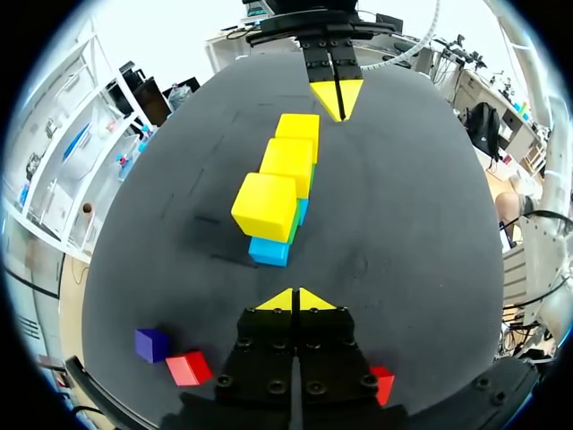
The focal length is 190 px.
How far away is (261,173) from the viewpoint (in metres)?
0.112

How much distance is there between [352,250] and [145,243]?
10.16 inches

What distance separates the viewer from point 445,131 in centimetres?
25.1

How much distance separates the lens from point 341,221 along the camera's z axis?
189mm

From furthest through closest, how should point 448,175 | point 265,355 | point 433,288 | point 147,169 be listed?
point 147,169 → point 448,175 → point 433,288 → point 265,355

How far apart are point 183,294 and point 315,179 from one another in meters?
0.196

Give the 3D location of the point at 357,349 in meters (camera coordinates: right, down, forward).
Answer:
(0.025, 0.053, 0.060)

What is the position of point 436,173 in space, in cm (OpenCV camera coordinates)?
(20.2, -6.5, 20.9)

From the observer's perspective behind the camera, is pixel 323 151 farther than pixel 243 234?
Yes

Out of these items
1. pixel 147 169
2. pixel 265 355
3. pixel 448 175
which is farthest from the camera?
pixel 147 169

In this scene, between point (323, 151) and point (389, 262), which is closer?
point (389, 262)

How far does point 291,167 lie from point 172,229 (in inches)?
7.12

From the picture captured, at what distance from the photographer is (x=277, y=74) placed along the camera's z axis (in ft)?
1.196

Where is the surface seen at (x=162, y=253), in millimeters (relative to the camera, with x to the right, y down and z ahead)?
(-162, 42, 187)

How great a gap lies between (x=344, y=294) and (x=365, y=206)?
95 mm

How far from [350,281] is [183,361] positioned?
175 millimetres

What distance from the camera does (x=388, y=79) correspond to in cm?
34.3

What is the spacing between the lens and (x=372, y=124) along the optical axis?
0.254 meters

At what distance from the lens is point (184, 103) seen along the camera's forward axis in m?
0.355

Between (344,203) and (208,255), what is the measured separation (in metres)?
0.156

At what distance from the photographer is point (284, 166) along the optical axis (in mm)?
112

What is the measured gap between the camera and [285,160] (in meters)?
0.113

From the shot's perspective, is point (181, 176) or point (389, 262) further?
point (181, 176)
